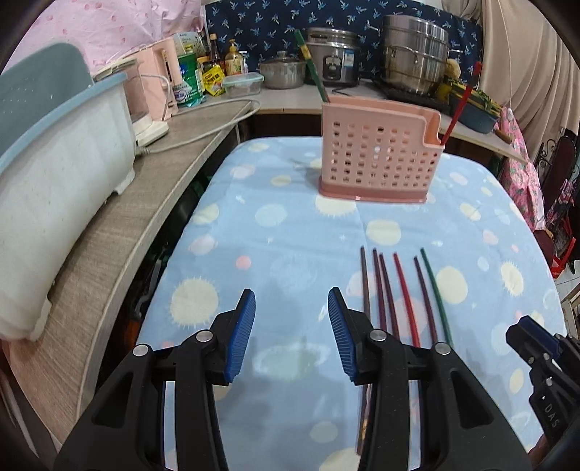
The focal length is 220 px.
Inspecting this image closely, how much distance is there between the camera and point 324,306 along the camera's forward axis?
223mm

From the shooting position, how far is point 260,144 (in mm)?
471

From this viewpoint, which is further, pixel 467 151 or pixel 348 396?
pixel 467 151

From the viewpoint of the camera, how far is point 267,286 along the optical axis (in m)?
0.24

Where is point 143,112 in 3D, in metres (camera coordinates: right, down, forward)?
(-0.362, -0.301, 0.396)

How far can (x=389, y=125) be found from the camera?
235 mm

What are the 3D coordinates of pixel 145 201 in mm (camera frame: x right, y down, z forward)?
(-197, -45, 254)

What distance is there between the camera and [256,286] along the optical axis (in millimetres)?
243

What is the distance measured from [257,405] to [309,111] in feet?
2.08

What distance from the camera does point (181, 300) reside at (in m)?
0.23

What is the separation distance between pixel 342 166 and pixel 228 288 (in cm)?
21.9

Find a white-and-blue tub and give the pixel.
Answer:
[62,159]

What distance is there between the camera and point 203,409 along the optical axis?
43 mm

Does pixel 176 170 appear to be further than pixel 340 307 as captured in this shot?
Yes

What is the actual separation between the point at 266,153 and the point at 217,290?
30.4 cm

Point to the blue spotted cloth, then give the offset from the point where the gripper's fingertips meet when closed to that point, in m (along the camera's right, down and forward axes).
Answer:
[276, 232], offset (-0.019, -0.038, 0.162)

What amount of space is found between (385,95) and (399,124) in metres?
0.65

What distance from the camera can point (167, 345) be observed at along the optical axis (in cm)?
19.4
